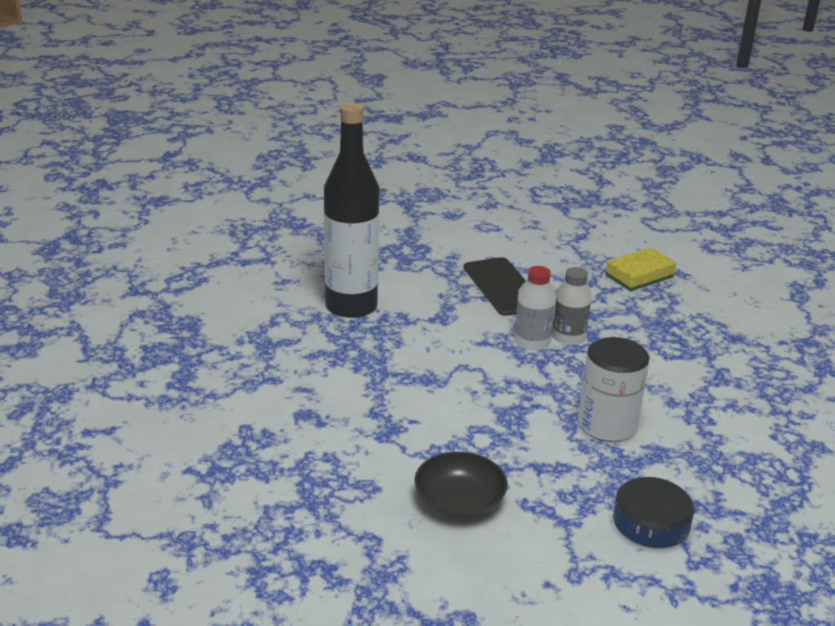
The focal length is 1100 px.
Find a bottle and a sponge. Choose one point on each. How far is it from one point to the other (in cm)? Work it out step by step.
Bottle: at (351, 224), depth ≈ 148.4 cm
Sponge: at (640, 269), depth ≈ 165.5 cm
Difference in the image plane ≈ 42.7 cm
Depth difference = 165.5 − 148.4 = 17.1 cm
Total distance = √(difference in the image plane² + depth difference²) = √(42.7² + 17.1²) = 46.0 cm
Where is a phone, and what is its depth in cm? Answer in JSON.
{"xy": [497, 283], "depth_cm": 164.3}
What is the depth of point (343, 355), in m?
1.481
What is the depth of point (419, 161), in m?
2.029
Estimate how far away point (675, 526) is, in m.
1.170
